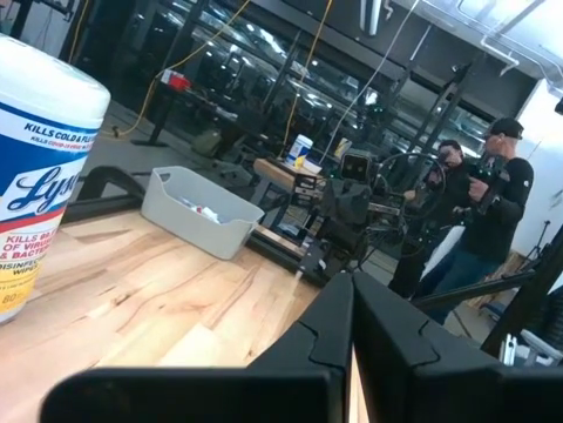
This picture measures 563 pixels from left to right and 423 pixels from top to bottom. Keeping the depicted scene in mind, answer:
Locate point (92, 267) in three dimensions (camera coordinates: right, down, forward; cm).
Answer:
(-22.4, 6.6, 47.3)

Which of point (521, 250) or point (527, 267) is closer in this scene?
point (527, 267)

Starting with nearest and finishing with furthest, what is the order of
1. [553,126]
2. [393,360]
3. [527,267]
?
[393,360] → [527,267] → [553,126]

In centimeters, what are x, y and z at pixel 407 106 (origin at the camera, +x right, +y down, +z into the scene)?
(160.1, -133.0, 468.1)

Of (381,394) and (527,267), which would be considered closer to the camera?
(381,394)

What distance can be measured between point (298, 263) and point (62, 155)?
1.780 feet

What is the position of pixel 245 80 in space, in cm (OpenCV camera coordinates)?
(-43.3, -163.2, 481.9)

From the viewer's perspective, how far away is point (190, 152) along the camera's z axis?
5.170m

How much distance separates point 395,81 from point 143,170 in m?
3.182

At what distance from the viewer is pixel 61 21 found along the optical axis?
4276 millimetres

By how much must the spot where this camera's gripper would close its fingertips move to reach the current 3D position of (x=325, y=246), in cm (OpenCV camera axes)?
(7.5, 5.4, 70.1)

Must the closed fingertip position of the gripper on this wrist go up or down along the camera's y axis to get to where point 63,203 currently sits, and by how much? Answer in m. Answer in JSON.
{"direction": "up", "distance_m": 0.026}

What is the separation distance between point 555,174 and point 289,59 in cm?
364.5

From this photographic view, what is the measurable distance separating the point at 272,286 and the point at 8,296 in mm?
401

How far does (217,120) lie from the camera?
4.848m

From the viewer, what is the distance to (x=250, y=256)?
74.1 cm

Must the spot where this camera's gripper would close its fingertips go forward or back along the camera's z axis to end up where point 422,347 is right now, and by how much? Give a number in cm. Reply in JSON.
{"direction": "back", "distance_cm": 4.6}

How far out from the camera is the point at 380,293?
8.7 cm

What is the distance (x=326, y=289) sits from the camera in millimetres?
90

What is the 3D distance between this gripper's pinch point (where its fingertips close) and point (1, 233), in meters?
0.292

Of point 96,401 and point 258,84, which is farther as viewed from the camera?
point 258,84

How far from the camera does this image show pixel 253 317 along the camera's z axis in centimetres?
53.6

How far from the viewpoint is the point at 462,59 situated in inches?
184.47

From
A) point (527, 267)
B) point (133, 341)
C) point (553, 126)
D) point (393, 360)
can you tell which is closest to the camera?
point (393, 360)

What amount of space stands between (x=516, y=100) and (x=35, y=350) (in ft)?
18.653

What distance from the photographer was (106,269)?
48.3cm

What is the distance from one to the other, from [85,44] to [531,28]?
5.246m
